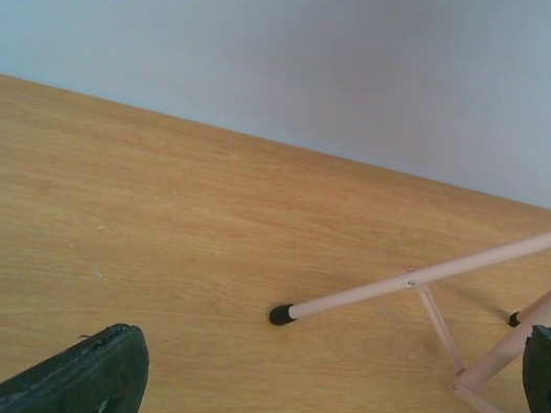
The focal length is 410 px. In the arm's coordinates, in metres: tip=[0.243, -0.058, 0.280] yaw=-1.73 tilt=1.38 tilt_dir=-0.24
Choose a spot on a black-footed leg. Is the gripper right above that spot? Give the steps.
Black-footed leg: at (441, 268)
Where the gripper would land: below the picture
Offset right in the picture ≈ 0.140 m
Offset up in the picture ≈ 0.179 m
Picture right, in the arm's axes = (cos(yaw), sin(yaw)) = (cos(-1.73), sin(-1.73)) = (-0.159, -0.987)
Picture up, in the arm's axes = (-sin(yaw), cos(yaw)) = (0.987, -0.159)
Move = offset right × picture right + offset up × picture up = 0.140 × (-0.159, -0.987) + 0.179 × (0.987, -0.159) = (0.154, -0.167) m
Goal = tip + move = (0.243, -0.058) + (0.154, -0.167) = (0.397, -0.225) m
Distance to move = √(0.154² + (-0.167)²) = 0.227 m
Lined up (within 0.02 m)? 0.227 ≥ 0.02, so no
